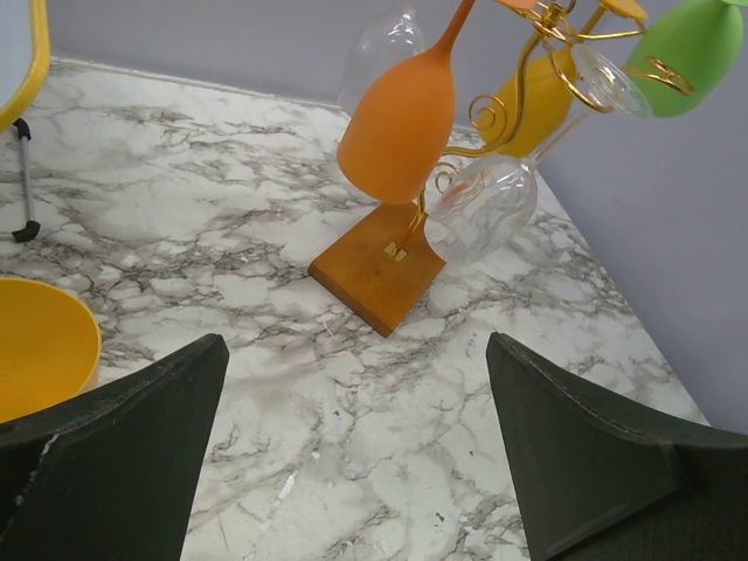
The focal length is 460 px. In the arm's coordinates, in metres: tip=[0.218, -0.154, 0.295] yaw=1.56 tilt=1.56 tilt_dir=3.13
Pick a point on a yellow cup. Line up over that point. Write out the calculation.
Yellow cup: pixel (41, 345)
Going straight down, the gripper lands at: (218, 525)
Error right in the image ≈ -0.134 m
Error up in the image ≈ 0.063 m
Image right, in the arm's axes = (cos(yaw), sin(yaw)) = (cos(1.56), sin(1.56)) = (0.011, 1.000)
Image up, in the arm's axes = (-sin(yaw), cos(yaw)) = (-1.000, 0.011)
Move = error right × image right + error up × image up = -0.134 × (0.011, 1.000) + 0.063 × (-1.000, 0.011) = (-0.064, -0.133) m
Goal = tip + move = (0.218, -0.154) + (-0.064, -0.133) = (0.154, -0.287) m
Distance to move = √((-0.064)² + (-0.133)²) = 0.148 m
Already lined up (within 0.02 m)? 0.148 ≥ 0.02, so no
